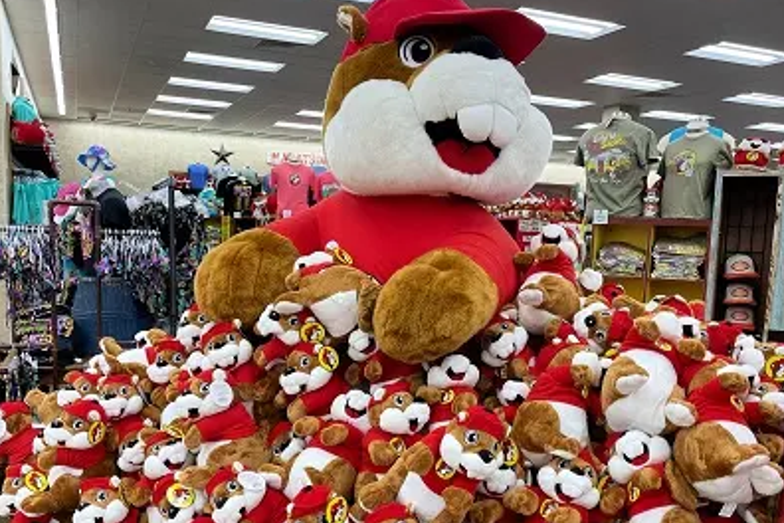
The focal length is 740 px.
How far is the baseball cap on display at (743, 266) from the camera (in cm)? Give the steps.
Opposite edges: (723, 274), (758, 274)
Physical size ≈ 19.8 cm
Size in pixels = 758 - 723 = 35 px
Depth = focal length * physical size / size in pixels = 740 * 19.8 / 35 = 418.6 cm
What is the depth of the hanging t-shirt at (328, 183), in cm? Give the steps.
Opposite edges: (315, 197), (338, 184)
Physical size ≈ 21.0 cm
Size in pixels = sqrt((338 - 315)^2 + (197 - 184)^2) = 26 px
Depth = focal length * physical size / size in pixels = 740 * 21.0 / 26 = 597.7 cm
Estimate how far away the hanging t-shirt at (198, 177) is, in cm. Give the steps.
Opposite edges: (198, 163), (198, 191)
Physical size ≈ 22.2 cm
Size in pixels = 191 - 163 = 28 px
Depth = focal length * physical size / size in pixels = 740 * 22.2 / 28 = 586.7 cm
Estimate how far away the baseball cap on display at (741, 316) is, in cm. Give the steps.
Opposite edges: (723, 318), (754, 318)
Physical size ≈ 17.6 cm
Size in pixels = 754 - 723 = 31 px
Depth = focal length * physical size / size in pixels = 740 * 17.6 / 31 = 420.1 cm
